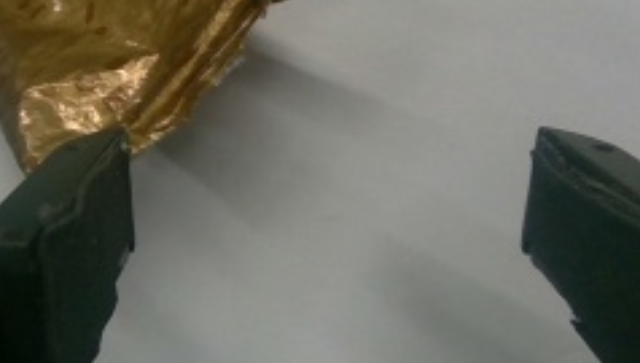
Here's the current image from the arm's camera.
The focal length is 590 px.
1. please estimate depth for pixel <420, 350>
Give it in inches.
Depth: 5.6 inches.
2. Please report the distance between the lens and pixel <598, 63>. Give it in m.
I'd say 0.164 metres.
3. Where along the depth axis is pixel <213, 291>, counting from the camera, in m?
The camera is 0.157 metres from pixel <213, 291>.
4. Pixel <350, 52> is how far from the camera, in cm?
Looks like 18.0 centimetres.
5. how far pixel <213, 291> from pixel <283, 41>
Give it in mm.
Roughly 82 millimetres in a straight line.
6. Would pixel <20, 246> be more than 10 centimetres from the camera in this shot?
No.
